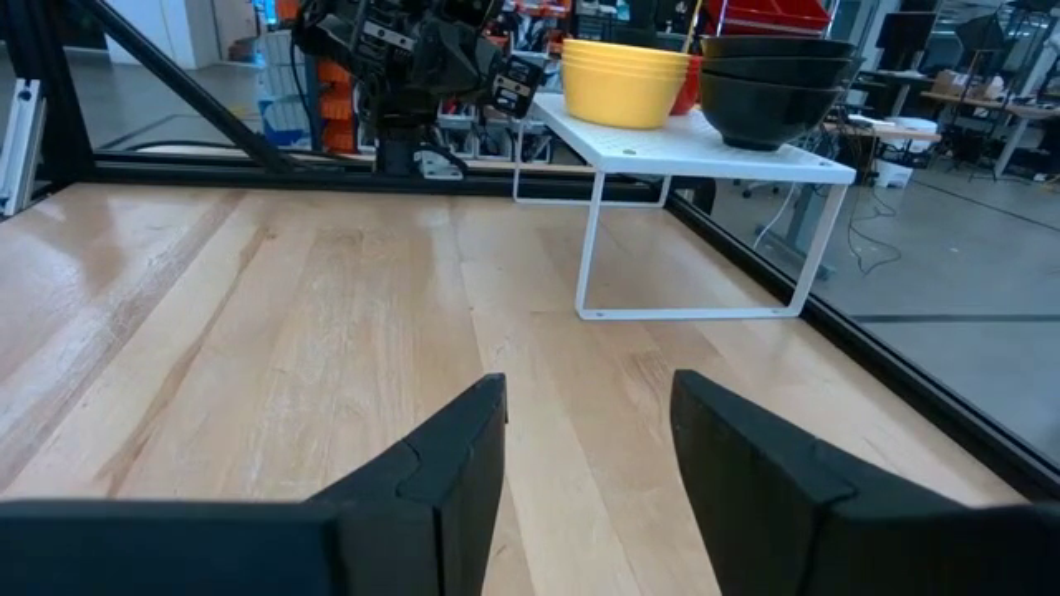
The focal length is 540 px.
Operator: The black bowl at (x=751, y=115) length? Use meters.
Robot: 0.089
